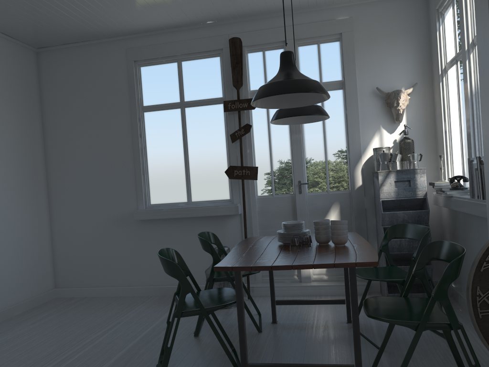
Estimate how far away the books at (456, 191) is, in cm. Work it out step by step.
Endpoints: (439, 191), (469, 190)
True size ≈ 30.0 cm
Size in pixels = √((469 - 439)² + (191 - 190)²) = 30 px
Focal length ≈ 420 px
Depth = focal length · true size / size in pixels = 420 · 30.0 / 30 = 420.0 cm
